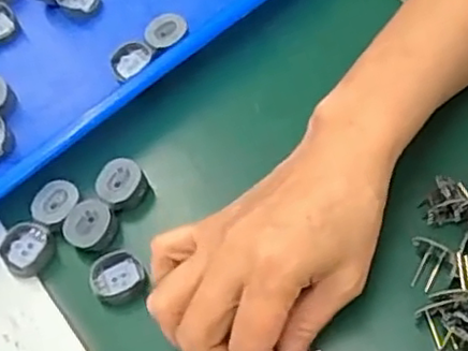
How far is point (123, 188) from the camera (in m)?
0.406
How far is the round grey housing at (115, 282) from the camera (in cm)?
38.9
